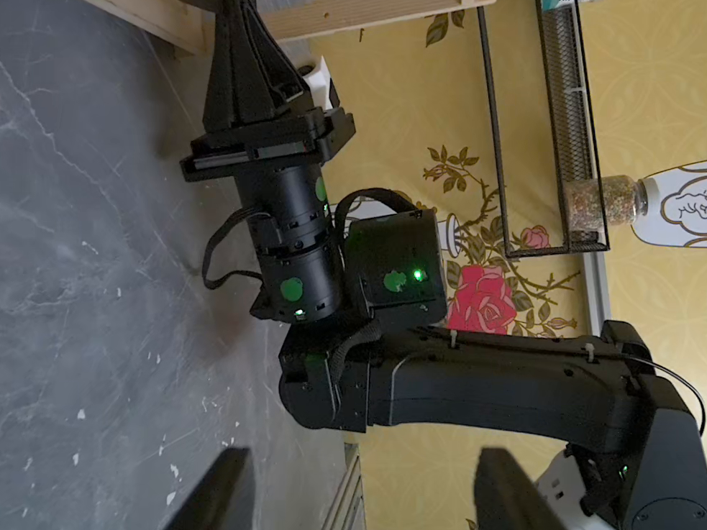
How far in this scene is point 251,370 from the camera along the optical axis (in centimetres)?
44.1

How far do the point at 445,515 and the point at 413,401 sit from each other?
0.563 meters

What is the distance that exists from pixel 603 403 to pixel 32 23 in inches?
15.46

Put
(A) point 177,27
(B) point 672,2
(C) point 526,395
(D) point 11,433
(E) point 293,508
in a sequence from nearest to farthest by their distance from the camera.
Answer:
(D) point 11,433
(A) point 177,27
(C) point 526,395
(E) point 293,508
(B) point 672,2

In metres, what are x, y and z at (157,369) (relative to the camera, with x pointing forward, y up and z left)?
(0.304, -0.058, 0.119)

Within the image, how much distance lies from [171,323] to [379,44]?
0.623m

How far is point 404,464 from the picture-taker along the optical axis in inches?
32.59

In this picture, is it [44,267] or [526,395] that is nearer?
[44,267]

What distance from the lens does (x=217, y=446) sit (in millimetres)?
372

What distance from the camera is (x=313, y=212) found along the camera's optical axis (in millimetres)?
308

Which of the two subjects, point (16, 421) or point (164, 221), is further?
point (164, 221)

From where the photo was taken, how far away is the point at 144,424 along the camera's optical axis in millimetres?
290

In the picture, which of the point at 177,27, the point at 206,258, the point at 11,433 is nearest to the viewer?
the point at 11,433

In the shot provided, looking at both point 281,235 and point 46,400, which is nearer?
point 46,400

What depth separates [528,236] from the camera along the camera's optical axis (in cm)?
76.0

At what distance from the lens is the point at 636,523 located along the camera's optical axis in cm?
35.2

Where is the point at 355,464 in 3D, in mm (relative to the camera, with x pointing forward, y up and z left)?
(811, -290, -5)

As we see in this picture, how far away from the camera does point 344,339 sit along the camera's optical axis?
331mm

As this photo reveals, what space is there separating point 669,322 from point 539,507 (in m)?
0.801

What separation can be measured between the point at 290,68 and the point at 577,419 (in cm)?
29.7

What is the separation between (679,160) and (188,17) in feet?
2.409

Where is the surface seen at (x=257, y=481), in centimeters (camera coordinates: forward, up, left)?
(44.0, -17.1, 8.2)

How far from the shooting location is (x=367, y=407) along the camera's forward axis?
345 millimetres
